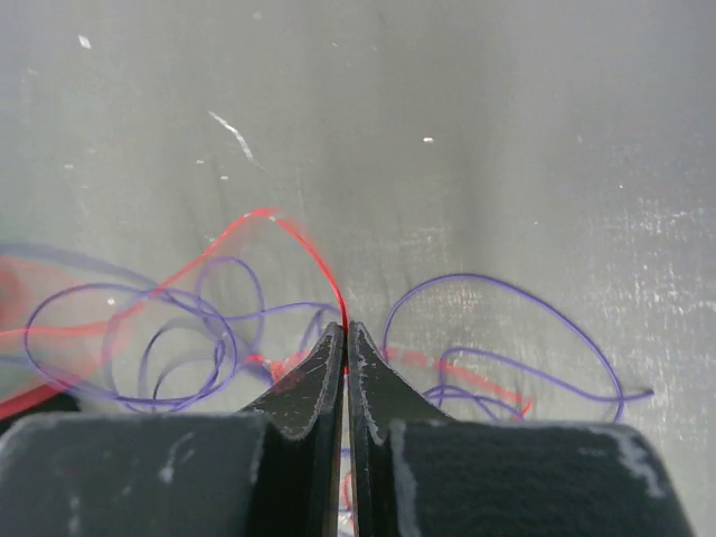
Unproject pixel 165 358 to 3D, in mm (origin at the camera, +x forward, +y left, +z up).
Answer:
(333, 147, -66)

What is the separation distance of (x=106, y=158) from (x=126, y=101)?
46 millimetres

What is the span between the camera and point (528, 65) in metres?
0.193

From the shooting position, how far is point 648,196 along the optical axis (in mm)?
185

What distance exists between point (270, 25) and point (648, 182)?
0.670 feet

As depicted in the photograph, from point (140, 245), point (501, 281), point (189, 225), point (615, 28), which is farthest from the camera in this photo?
point (140, 245)

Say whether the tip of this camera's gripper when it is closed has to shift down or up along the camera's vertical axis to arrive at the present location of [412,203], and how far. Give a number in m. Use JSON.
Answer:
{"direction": "up", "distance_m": 0.056}

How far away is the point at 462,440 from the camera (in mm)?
33

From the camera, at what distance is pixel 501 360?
0.227 m

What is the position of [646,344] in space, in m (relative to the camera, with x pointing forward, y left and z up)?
(0.198, -0.132, -0.033)

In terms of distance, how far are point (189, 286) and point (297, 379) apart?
236mm

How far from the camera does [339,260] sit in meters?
0.253

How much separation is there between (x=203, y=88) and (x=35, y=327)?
289mm

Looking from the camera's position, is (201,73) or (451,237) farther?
(201,73)

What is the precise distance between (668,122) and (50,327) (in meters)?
0.464

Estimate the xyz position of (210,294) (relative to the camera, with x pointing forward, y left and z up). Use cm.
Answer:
(29.9, 10.0, -1.5)

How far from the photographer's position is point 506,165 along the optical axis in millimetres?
205

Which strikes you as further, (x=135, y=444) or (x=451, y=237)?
(x=451, y=237)

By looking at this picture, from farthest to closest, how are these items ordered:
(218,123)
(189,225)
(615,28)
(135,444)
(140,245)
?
1. (140,245)
2. (189,225)
3. (218,123)
4. (615,28)
5. (135,444)

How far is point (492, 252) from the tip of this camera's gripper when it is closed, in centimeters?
10.2

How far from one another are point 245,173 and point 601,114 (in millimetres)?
190

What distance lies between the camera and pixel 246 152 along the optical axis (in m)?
0.262

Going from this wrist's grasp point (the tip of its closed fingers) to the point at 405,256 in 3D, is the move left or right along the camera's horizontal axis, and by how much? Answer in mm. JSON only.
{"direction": "right", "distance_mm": 29}

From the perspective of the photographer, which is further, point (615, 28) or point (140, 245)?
point (140, 245)

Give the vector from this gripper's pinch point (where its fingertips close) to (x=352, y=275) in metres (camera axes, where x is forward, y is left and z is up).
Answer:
(0.102, -0.001, 0.018)

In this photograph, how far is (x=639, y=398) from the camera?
0.670ft

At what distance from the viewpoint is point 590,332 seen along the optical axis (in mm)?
207
